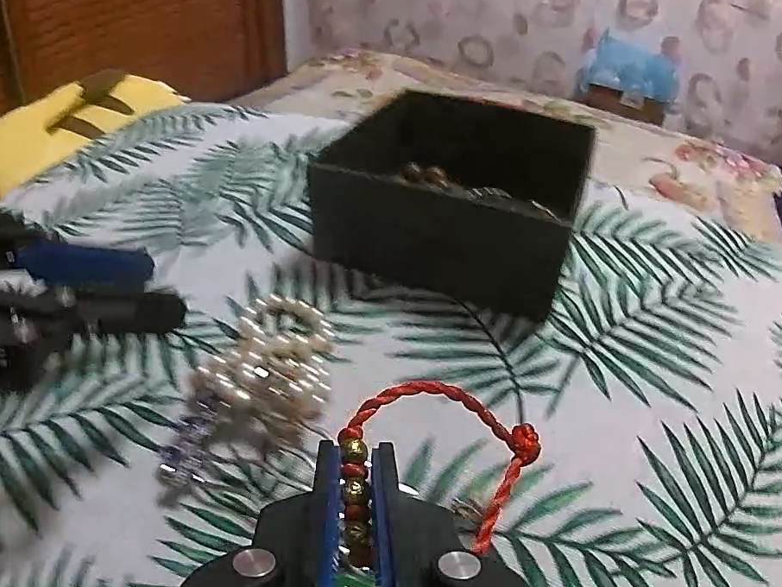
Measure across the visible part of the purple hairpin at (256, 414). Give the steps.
Physical size ~ 5.0 cm
Opposite edges: (192, 373), (301, 443)
Size in the image = sqrt((301 - 192)**2 + (443 - 373)**2) = 130 px
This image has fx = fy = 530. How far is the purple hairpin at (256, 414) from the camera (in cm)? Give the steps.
Distance = focal length * physical size / size in the image = 530 * 5.0 / 130 = 20.4 cm
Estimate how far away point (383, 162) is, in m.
0.319
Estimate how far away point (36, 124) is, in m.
0.598
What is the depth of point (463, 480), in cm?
18.4
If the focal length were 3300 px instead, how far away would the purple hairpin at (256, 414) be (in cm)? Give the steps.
Distance = focal length * physical size / size in the image = 3300 * 5.0 / 130 = 126.9 cm
